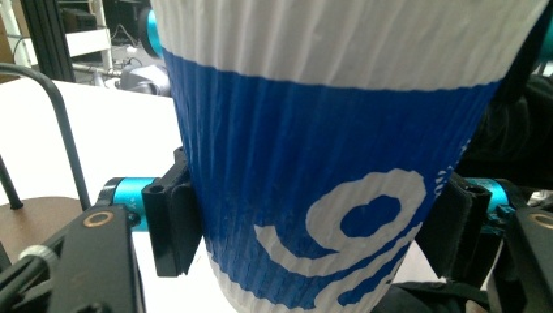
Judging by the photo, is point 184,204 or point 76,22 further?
point 76,22

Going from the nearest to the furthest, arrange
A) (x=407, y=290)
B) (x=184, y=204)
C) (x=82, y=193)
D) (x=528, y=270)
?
(x=528, y=270) → (x=184, y=204) → (x=82, y=193) → (x=407, y=290)

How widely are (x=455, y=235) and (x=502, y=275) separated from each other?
0.012 metres

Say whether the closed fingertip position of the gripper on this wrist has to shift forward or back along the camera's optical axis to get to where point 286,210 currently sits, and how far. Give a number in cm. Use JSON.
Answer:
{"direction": "back", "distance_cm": 4.4}

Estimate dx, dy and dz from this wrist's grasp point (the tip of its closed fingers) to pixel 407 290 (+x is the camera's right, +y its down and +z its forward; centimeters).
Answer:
(15.5, 16.1, 24.0)

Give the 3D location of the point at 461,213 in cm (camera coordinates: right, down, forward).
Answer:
(4.7, 1.4, 7.2)

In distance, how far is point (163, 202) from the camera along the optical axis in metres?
0.072

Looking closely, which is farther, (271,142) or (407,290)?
(407,290)

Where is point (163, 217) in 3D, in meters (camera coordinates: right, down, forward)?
(-0.029, 0.016, 0.074)

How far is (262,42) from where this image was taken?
0.052 metres

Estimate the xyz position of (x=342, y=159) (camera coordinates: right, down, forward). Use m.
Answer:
(0.014, 0.001, 0.062)

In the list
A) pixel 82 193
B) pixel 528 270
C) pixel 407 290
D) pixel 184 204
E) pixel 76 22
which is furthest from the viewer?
pixel 76 22

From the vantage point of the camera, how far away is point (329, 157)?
6.1cm

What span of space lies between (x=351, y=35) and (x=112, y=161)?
1.140 feet

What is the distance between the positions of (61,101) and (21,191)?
0.149m

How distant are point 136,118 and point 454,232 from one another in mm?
451

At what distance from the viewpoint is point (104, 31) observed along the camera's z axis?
7.402 feet

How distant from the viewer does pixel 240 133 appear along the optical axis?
64 millimetres

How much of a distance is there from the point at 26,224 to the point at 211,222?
0.769 ft

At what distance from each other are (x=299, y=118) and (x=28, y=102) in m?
0.546

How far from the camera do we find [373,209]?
7.0cm

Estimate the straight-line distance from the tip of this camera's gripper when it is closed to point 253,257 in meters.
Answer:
0.042

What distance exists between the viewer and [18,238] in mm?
210

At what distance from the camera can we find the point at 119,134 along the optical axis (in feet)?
1.252

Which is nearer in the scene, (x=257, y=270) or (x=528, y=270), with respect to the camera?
(x=528, y=270)

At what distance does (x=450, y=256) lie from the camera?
76 mm

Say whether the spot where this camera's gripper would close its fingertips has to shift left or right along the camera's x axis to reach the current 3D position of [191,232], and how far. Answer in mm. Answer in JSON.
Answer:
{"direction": "left", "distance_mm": 35}
